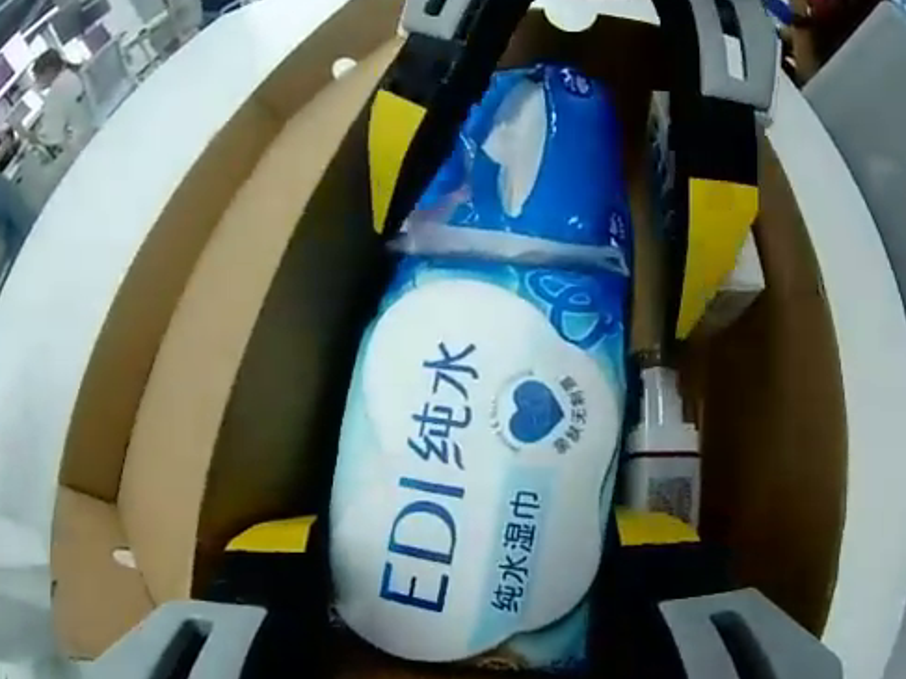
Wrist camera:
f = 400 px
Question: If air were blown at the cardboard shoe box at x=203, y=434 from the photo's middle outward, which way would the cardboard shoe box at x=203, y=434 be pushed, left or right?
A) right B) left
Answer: B

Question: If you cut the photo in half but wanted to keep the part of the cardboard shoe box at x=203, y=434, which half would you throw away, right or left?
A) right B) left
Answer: A

